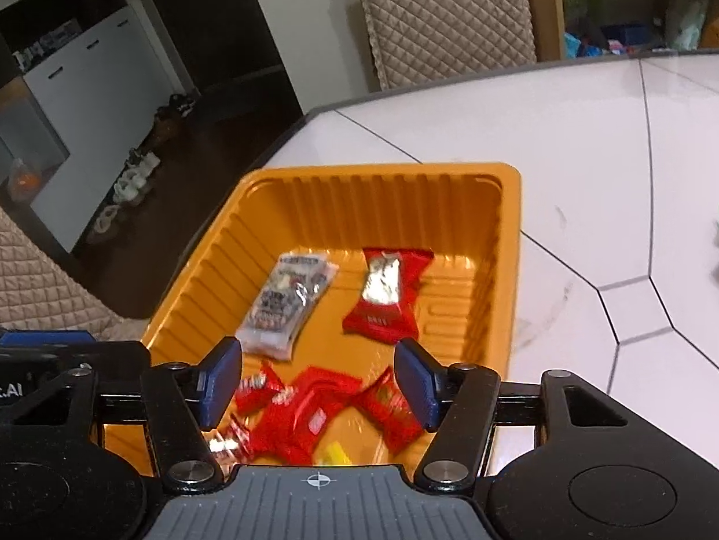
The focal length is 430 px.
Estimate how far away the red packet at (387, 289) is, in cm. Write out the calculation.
Physical size: about 6.1 cm
Endpoints: (378, 340), (395, 250)
Size in pixels = sqrt((395 - 378)^2 + (340 - 250)^2) = 92 px
Distance from the camera = focal length * physical size / size in pixels = 430 * 6.1 / 92 = 28.5 cm
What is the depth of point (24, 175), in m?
1.713
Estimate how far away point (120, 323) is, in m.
0.894
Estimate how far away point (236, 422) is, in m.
0.260
